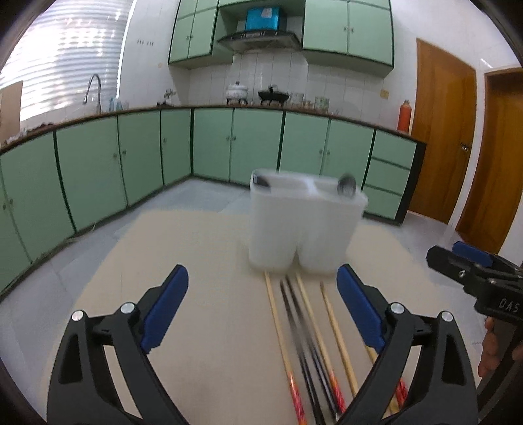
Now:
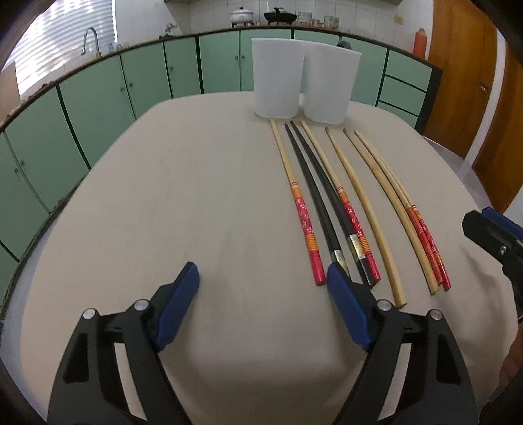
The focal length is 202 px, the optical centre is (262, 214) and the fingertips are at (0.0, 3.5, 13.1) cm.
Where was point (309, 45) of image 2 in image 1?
[312, 199]
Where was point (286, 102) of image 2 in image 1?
[282, 253]
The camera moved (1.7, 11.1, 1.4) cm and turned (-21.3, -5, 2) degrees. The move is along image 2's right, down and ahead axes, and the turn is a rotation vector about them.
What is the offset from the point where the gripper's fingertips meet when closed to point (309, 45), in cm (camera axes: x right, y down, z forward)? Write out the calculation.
Same point in image 1: (312, 199)
Lens distortion: too large to triangulate
Depth ≈ 17.7 cm
Right of the camera ≈ 5.7 cm
Down from the camera ≈ -20.7 cm
From the fingertips = (right, down, depth) − fingertips = (5.7, -20.7, 17.7) − (0.0, 3.5, 13.1) = (5.7, -24.2, 4.6) cm
Between the fingers? no
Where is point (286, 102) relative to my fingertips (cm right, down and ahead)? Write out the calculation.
Same point in image 1: (282, 253)
Lens distortion: too large to triangulate
Depth ≈ 24.8 cm
Right of the camera ≈ 3.3 cm
Down from the camera ≈ -15.6 cm
From the fingertips = (right, down, depth) − fingertips = (3.3, -15.6, 24.8) − (0.0, 3.5, 13.1) = (3.3, -19.1, 11.7) cm
Between the fingers? no
